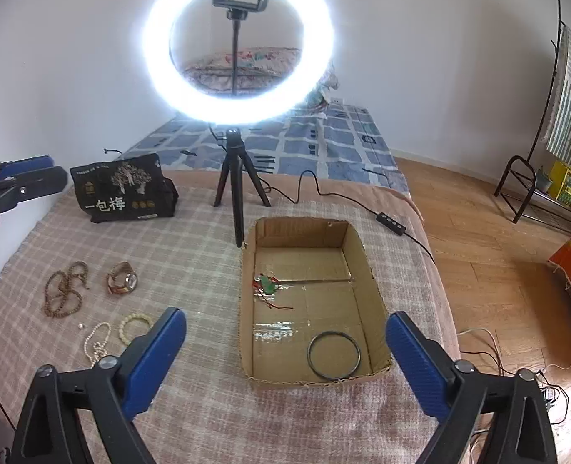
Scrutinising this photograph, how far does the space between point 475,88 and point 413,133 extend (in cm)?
59.7

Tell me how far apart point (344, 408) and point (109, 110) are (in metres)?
1.038

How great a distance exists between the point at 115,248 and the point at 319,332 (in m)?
0.408

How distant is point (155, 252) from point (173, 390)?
25.7 centimetres

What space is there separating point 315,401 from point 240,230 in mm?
311

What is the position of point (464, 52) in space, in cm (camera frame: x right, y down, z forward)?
(114.3, -115.2, 102.1)

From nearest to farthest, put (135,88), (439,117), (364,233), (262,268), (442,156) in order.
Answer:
(262,268) < (364,233) < (135,88) < (439,117) < (442,156)

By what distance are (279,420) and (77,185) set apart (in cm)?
58.5

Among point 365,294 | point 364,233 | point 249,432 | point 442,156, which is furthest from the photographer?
point 442,156

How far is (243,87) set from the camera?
1034 mm

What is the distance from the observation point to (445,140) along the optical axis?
1473mm

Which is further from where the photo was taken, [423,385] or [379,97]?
[379,97]

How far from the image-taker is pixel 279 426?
23.4 centimetres

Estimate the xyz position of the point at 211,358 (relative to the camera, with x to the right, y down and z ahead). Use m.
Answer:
(-0.096, 0.165, 0.295)

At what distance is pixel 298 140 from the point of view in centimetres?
89.6

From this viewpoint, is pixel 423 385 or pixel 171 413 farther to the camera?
pixel 171 413

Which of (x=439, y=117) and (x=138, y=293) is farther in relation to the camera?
(x=439, y=117)

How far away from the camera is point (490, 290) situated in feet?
2.568

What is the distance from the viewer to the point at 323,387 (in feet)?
0.903

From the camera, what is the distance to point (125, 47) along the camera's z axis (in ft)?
2.036

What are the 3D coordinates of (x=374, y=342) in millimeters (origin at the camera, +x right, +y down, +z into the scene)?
(116, 143, 298)

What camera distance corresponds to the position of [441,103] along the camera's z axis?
1315mm

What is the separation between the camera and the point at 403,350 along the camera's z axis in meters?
0.086
